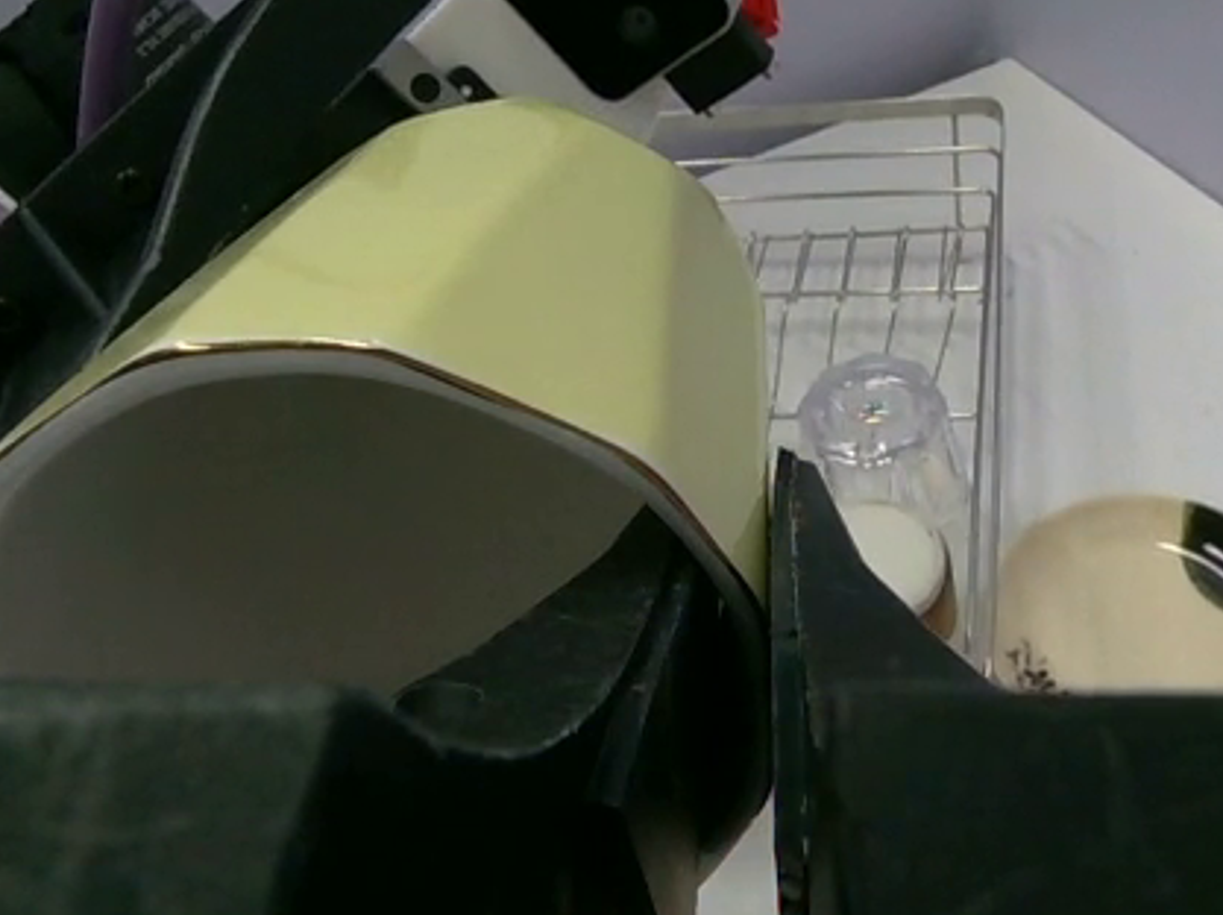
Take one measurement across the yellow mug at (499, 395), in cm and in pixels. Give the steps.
True size ≈ 7.5 cm
Edges: (54, 395), (764, 395)
Apparent size = 764 − 54 = 710 px
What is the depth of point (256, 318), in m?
0.106
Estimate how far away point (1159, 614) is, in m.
0.543
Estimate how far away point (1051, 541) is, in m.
0.574
